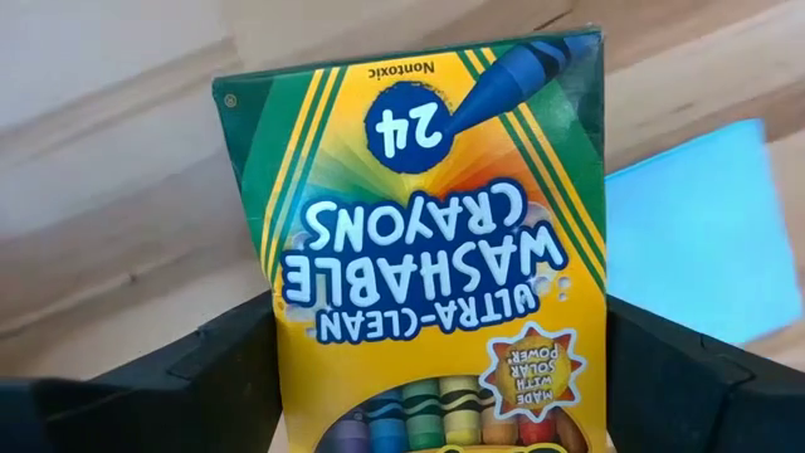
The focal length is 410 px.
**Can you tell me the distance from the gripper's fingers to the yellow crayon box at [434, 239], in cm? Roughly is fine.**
4 cm

